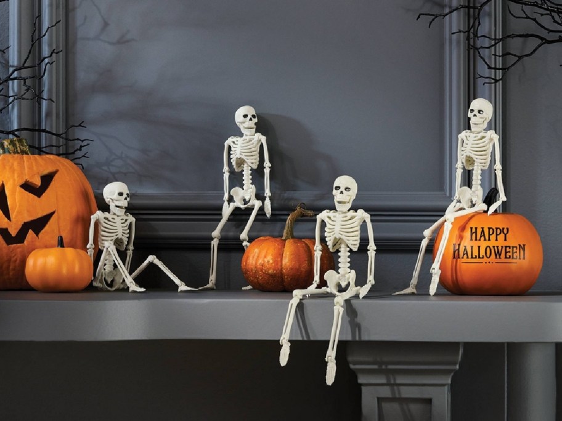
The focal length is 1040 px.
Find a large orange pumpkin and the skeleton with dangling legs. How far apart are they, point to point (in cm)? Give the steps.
Large orange pumpkin: at (490, 255), depth: about 156.6 cm
Skeleton with dangling legs: at (340, 279), depth: about 155.1 cm
Offset in the image plane: about 23.0 cm
Depth offset = 156.6 - 155.1 = 1.5 cm
Total distance = sqrt(offset in the image plane^2 + depth offset^2) = sqrt(23.0^2 + 1.5^2) = 23.0 cm
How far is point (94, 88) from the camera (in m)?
1.907
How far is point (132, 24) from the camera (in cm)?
189.6
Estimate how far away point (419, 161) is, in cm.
183.4
